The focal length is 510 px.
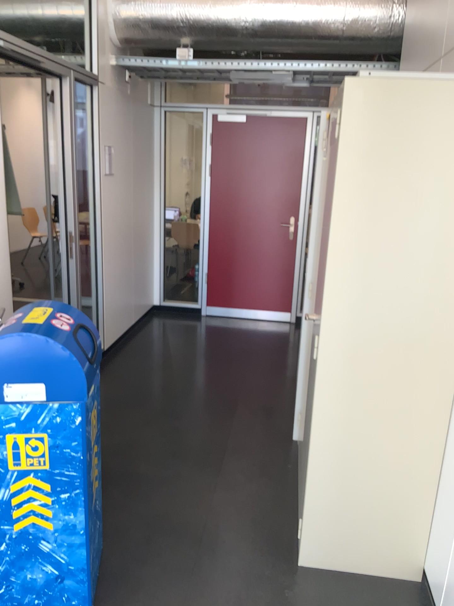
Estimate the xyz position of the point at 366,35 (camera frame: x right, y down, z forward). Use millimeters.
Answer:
(986, -1888, 3627)

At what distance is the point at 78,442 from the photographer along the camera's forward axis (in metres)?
1.67

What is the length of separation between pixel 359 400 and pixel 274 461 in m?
1.09

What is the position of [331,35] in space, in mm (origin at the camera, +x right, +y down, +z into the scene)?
(745, -1919, 3686)

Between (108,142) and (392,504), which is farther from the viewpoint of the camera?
(108,142)

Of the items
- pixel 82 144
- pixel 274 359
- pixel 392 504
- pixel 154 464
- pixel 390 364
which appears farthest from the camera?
pixel 274 359

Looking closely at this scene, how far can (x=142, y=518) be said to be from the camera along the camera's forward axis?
92.8 inches

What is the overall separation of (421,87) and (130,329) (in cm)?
372

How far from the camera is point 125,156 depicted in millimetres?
4477

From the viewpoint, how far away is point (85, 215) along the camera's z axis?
3.90 meters

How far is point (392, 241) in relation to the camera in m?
1.77

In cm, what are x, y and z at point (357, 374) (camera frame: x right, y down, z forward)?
(48, 27, 190)

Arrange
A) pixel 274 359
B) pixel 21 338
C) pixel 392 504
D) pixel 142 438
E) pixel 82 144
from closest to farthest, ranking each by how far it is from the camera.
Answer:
pixel 21 338 < pixel 392 504 < pixel 142 438 < pixel 82 144 < pixel 274 359

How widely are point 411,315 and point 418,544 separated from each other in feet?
3.15

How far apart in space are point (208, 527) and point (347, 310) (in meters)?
1.22

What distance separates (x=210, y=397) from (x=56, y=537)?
1937mm

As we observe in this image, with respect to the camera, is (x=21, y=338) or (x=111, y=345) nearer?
(x=21, y=338)

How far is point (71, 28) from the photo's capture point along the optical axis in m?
3.82

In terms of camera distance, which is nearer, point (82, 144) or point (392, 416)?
point (392, 416)

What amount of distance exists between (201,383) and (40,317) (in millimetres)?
2258

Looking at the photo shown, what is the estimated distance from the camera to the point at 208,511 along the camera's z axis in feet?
7.95

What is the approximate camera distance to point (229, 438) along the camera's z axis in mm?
3086

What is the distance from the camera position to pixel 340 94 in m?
1.69
